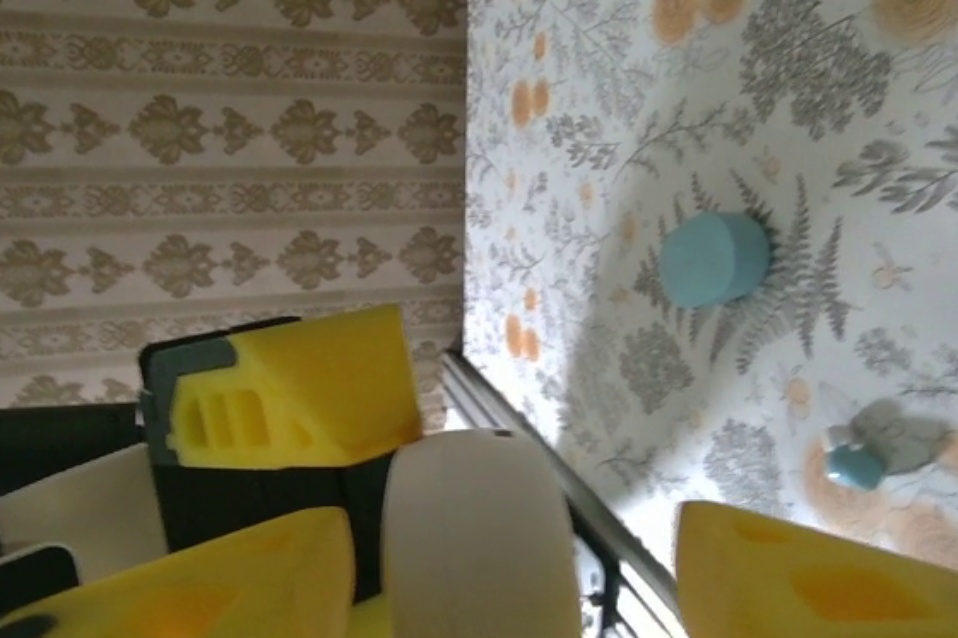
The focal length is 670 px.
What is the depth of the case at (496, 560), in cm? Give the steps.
Physical size ≈ 2.6 cm
Opposite edges: (382, 568), (575, 556)
Size in pixels = √((575 − 382)² + (568 − 556)²) = 193 px
Depth = focal length × physical size ÷ size in pixels = 670 × 2.6 ÷ 193 = 9.0 cm
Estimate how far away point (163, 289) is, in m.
0.706
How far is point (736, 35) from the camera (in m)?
0.315
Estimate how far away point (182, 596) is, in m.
0.071
